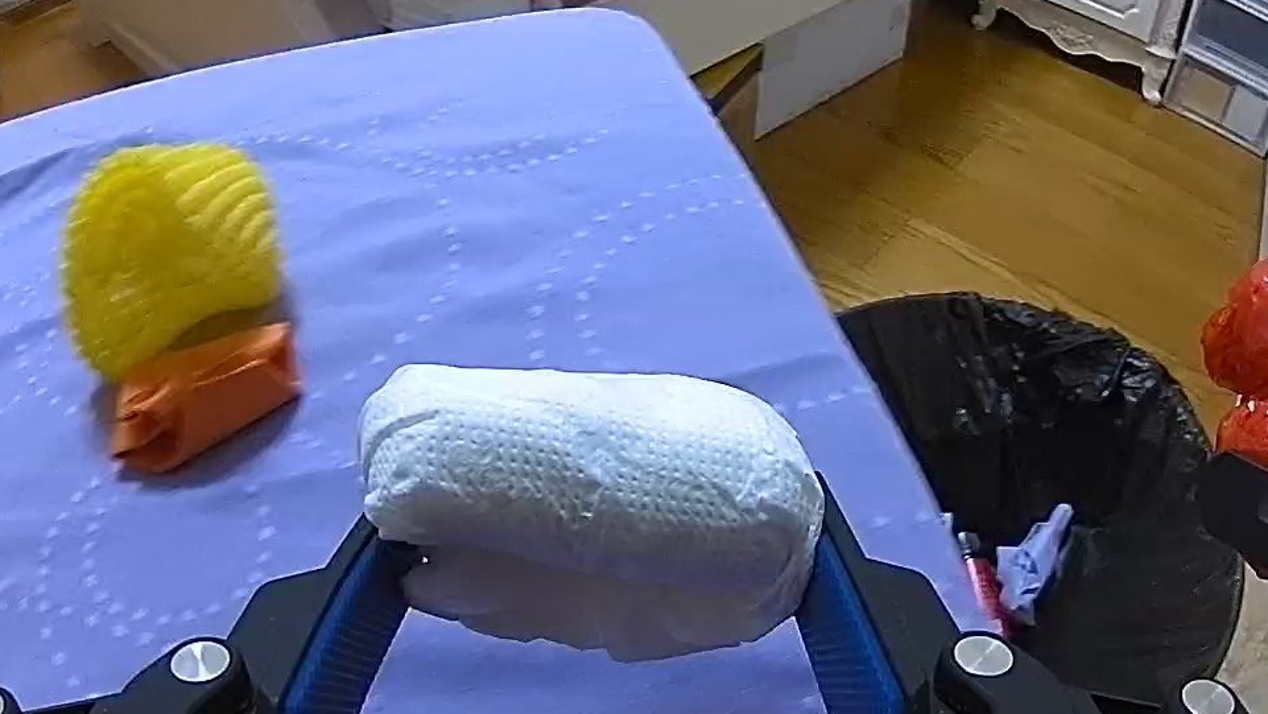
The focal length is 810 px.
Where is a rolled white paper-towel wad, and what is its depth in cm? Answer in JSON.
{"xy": [594, 504], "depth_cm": 9.2}
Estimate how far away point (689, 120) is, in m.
0.303
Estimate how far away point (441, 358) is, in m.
0.218
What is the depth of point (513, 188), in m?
0.275
